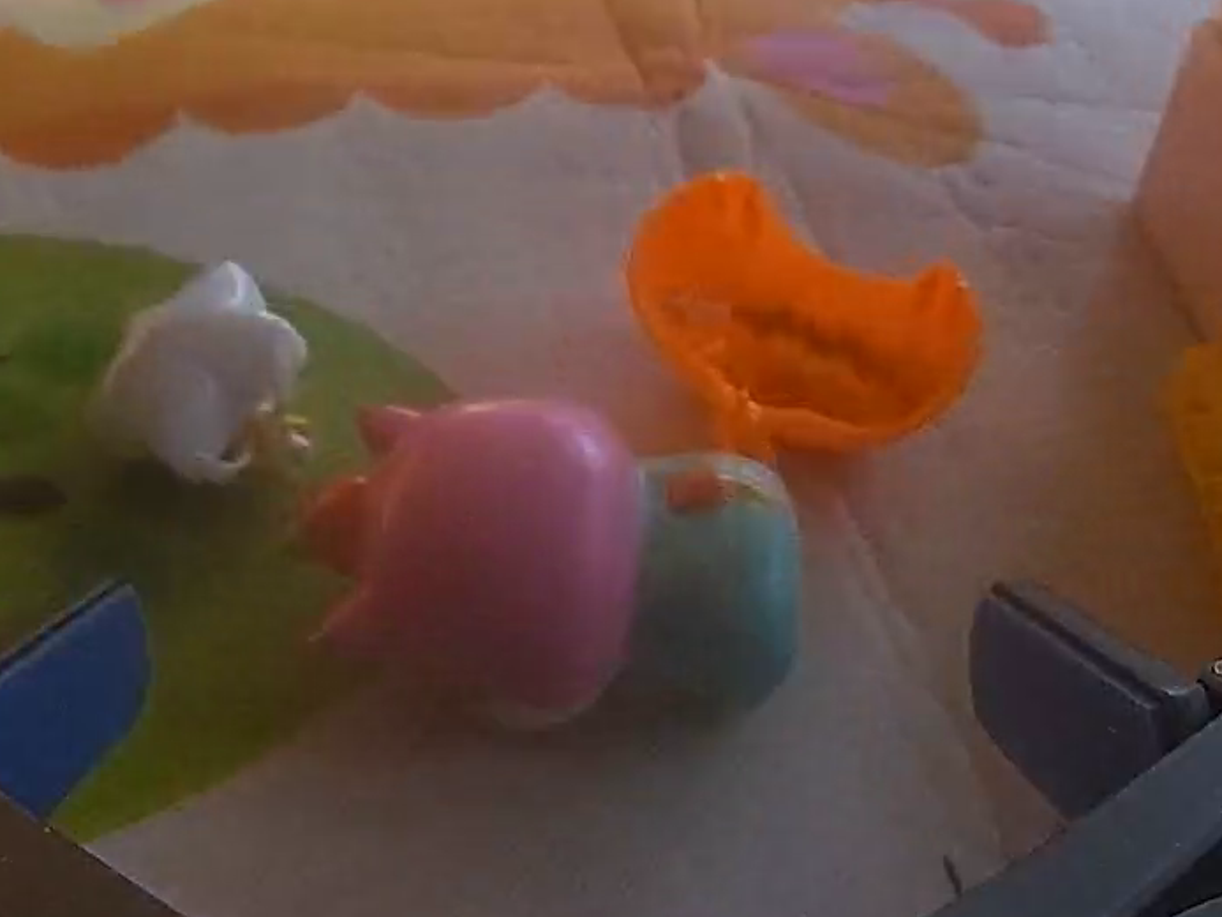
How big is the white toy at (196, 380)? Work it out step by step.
True size: about 3.3 cm
Edges: (145, 459), (258, 286)
Size in the image = sqrt((258 - 145)^2 + (459 - 286)^2) = 207 px
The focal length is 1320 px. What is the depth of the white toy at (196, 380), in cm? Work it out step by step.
Depth = focal length * true size / size in the image = 1320 * 3.3 / 207 = 21.0 cm
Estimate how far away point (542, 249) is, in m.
0.259
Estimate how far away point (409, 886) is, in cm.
15.8
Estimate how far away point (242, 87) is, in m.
0.293
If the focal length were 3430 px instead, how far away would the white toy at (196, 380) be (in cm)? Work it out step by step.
Depth = focal length * true size / size in the image = 3430 * 3.3 / 207 = 54.7 cm
